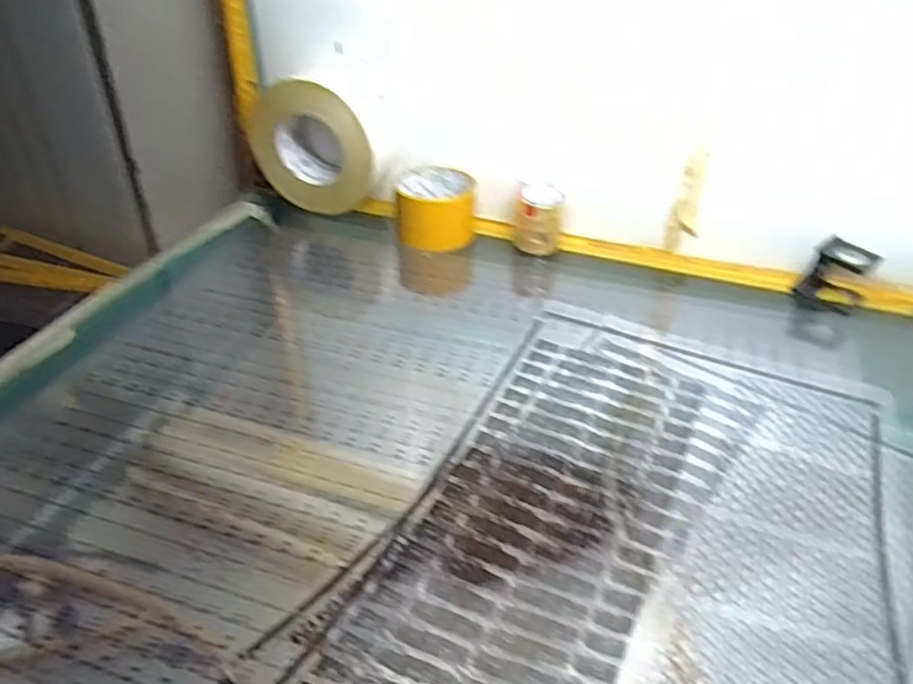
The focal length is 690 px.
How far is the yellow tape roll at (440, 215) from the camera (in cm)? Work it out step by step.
Edge pixels: (435, 166), (435, 253)
Physical size ~ 9.0 cm
Size in the image = 253 - 166 = 87 px
Distance from the camera = focal length * physical size / size in the image = 690 * 9.0 / 87 = 71.4 cm
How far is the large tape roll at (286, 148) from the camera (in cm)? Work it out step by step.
Edge pixels: (310, 80), (311, 212)
Physical size ~ 14.0 cm
Size in the image = sqrt((311 - 310)**2 + (212 - 80)**2) = 132 px
Distance from the camera = focal length * physical size / size in the image = 690 * 14.0 / 132 = 73.2 cm
